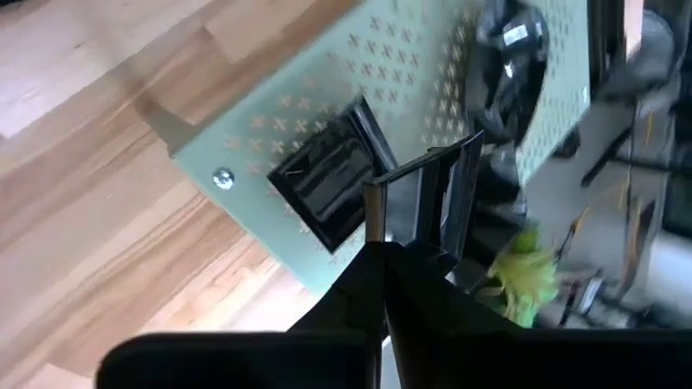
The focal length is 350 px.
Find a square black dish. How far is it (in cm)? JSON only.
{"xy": [344, 156], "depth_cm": 18.4}
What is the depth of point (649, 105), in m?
2.827
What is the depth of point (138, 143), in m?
0.255
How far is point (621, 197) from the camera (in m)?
3.374
